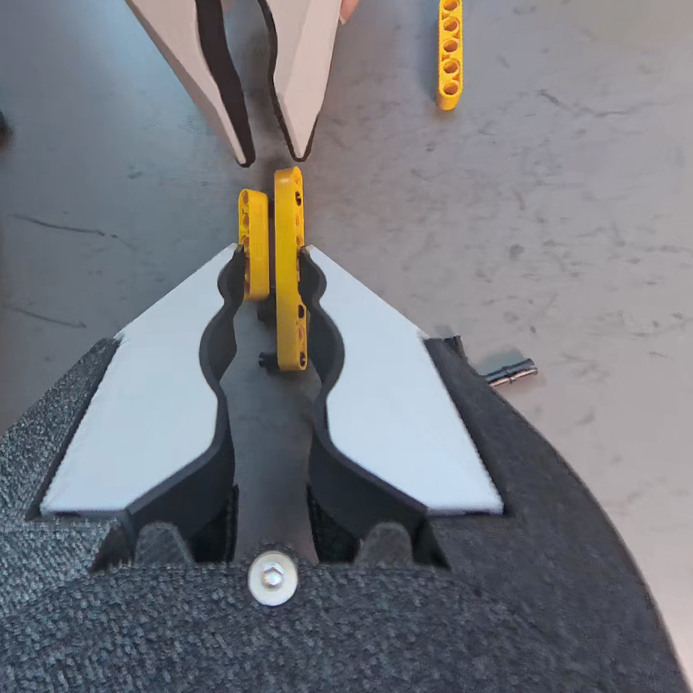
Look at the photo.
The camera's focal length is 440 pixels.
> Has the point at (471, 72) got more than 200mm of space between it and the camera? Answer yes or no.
No.
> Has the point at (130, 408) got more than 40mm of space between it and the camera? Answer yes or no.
Yes.
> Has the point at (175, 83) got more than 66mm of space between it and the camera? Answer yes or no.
Yes.
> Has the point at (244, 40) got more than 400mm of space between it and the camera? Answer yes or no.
No.
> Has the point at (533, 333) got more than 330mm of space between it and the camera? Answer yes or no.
No.
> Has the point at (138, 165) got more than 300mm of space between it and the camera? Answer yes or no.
No.
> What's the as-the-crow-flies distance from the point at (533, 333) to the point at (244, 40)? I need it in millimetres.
153
